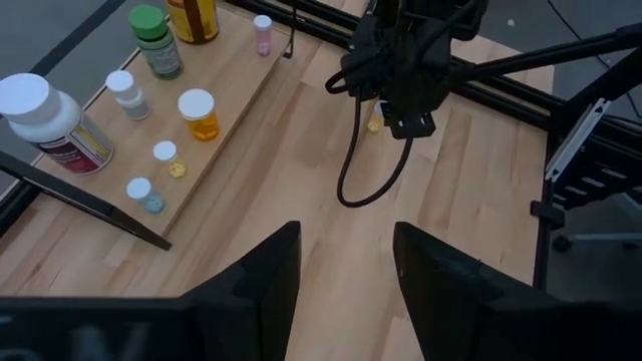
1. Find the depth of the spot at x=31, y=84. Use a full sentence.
The distance between the lens and the spot at x=31, y=84 is 32.7 centimetres.
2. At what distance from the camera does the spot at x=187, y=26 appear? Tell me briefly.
The depth of the spot at x=187, y=26 is 50.2 centimetres.
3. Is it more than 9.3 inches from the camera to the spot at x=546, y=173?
Yes
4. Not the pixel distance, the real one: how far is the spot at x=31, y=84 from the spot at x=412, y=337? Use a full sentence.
A straight line from the spot at x=31, y=84 to the spot at x=412, y=337 would be 53.7 centimetres long.
